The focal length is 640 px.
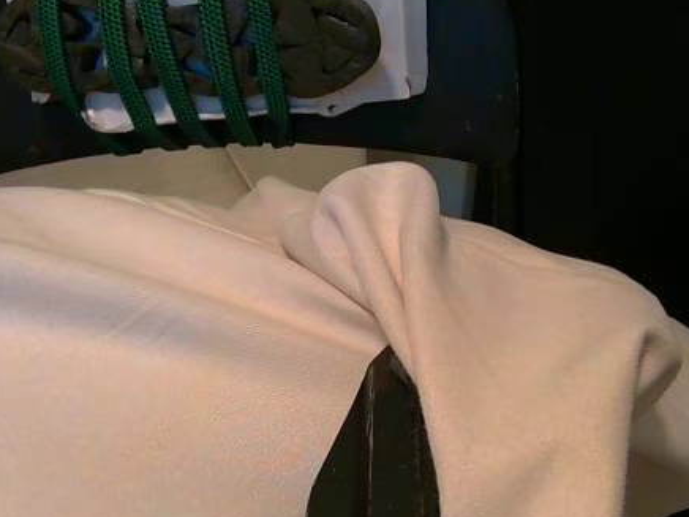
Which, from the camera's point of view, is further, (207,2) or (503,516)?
(207,2)

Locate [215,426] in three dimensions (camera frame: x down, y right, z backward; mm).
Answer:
(28, -21, -107)

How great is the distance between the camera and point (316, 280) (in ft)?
0.402

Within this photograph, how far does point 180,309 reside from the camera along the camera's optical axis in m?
0.120

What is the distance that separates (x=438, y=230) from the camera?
0.114 metres

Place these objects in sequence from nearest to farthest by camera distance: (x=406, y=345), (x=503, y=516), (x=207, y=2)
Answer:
(x=503, y=516) < (x=406, y=345) < (x=207, y=2)

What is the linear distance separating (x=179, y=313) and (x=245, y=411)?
2.3cm

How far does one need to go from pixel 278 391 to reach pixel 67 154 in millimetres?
409

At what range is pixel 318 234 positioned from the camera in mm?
122

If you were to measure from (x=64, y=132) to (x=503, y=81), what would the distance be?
0.305 m

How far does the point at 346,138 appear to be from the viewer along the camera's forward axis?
443 mm

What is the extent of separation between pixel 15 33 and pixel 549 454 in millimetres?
449

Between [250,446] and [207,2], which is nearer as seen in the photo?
[250,446]

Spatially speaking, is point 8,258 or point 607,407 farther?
point 8,258

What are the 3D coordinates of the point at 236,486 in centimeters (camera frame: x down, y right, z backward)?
(3.5, -1.7, -9.9)

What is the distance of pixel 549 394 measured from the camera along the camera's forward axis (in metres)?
0.077

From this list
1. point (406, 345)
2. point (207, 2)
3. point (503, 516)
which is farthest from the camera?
point (207, 2)

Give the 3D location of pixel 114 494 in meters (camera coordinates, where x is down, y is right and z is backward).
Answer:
(0.036, -0.035, -0.099)

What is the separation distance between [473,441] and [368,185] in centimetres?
6.5

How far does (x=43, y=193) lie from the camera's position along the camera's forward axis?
0.153m

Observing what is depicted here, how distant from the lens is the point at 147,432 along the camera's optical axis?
0.348 feet

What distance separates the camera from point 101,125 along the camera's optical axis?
43.3 centimetres

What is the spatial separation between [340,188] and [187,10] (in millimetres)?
323
